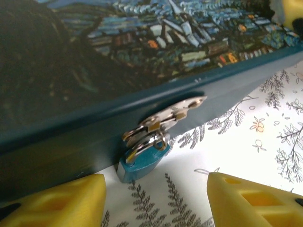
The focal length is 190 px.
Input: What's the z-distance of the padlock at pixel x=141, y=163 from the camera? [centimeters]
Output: Estimated at 8.8 centimeters.
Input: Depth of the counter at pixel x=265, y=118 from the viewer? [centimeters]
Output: Close to 14.9 centimeters.
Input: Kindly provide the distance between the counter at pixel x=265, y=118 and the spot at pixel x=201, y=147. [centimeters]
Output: About 6.7 centimeters apart.
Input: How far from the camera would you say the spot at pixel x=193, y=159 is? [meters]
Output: Estimated at 0.117 meters.
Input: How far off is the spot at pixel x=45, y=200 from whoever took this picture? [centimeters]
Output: 6.8 centimeters from the camera.
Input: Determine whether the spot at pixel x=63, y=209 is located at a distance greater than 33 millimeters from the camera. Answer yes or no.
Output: Yes.
